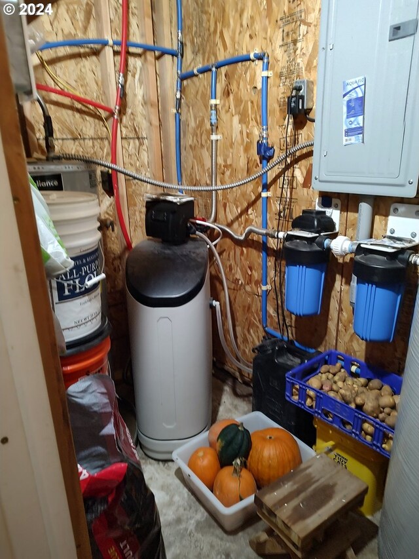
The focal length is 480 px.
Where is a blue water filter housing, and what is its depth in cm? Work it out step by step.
Pixel: (378, 292)
Edges: (373, 341), (382, 252)
Apparent span = √((382 − 373)² + (341 − 252)²) = 89 px
True span ≈ 25.8 cm
Depth = focal length × true span ÷ apparent span = 480 × 25.8 ÷ 89 = 139.1 cm
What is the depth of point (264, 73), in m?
1.75
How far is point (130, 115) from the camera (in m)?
2.08
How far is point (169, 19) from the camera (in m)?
2.06
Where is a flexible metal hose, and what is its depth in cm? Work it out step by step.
Pixel: (188, 187)
Edges: (63, 158), (312, 144)
Apparent span = √((312 − 63)² + (158 − 144)²) = 249 px
True span ≈ 92.9 cm
Depth = focal length × true span ÷ apparent span = 480 × 92.9 ÷ 249 = 179.1 cm
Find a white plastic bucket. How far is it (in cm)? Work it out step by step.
Pixel: (84, 257)
Edges: (74, 192), (80, 339)
Apparent span = √((80 − 74)² + (339 − 192)²) = 147 px
True span ≈ 41.9 cm
Depth = focal length × true span ÷ apparent span = 480 × 41.9 ÷ 147 = 136.8 cm
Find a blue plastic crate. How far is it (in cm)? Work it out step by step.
Pixel: (338, 407)
Edges: (296, 367), (393, 430)
Apparent span = √((393 − 296)² + (430 − 367)²) = 116 px
True span ≈ 36.9 cm
Depth = focal length × true span ÷ apparent span = 480 × 36.9 ÷ 116 = 152.7 cm
